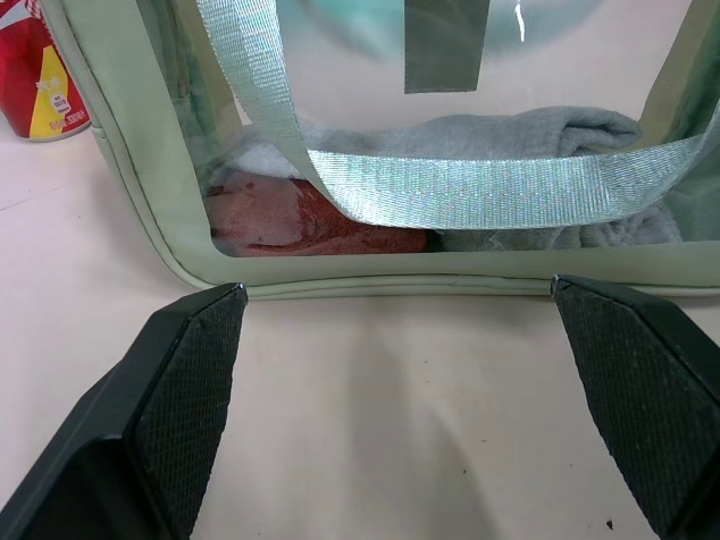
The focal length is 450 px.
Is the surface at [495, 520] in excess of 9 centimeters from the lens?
yes
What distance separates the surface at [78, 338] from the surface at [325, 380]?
10.3 centimeters
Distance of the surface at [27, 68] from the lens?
28.5 centimeters
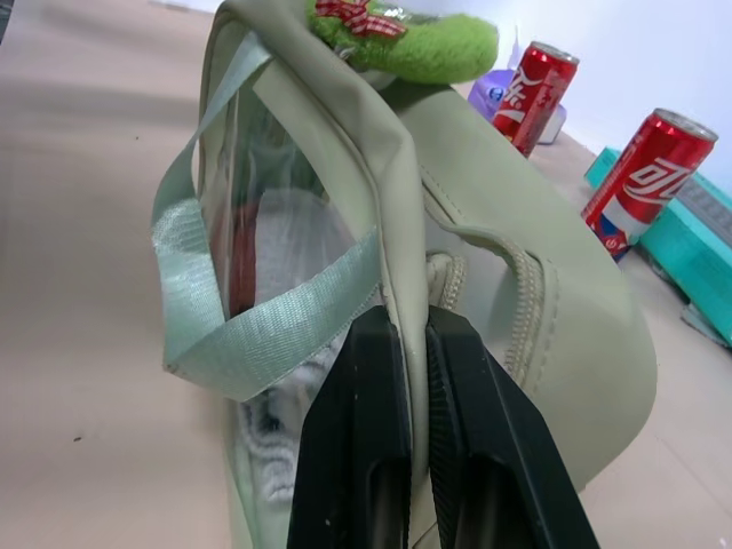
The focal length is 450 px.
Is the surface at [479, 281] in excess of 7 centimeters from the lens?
yes
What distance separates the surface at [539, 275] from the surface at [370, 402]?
5.0 centimeters
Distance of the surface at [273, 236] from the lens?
19.5 centimeters
